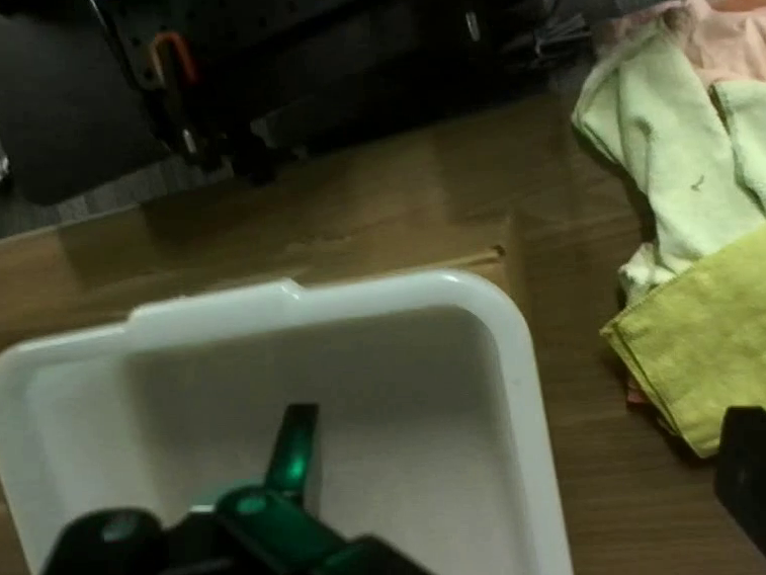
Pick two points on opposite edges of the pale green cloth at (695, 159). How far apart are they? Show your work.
Actual span ≈ 17.6 cm
Edges: (624, 42), (741, 235)
Span in pixels = √((741 - 624)² + (235 - 42)²) = 226 px
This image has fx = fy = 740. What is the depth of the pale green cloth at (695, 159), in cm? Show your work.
Distance from the camera = focal length · actual span / span in pixels = 740 · 17.6 / 226 = 57.6 cm
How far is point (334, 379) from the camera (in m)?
0.421
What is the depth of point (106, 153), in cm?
61.9
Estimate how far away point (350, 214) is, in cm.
67.0
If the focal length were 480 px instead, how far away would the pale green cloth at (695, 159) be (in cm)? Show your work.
Distance from the camera = focal length · actual span / span in pixels = 480 · 17.6 / 226 = 37.4 cm
